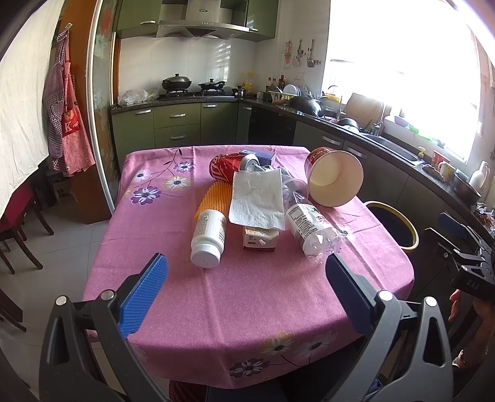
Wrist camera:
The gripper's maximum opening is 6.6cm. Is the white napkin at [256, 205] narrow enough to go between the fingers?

no

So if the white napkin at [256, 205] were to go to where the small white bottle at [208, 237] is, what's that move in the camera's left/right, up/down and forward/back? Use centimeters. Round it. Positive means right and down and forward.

[-7, 4, -8]

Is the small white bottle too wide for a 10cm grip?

no

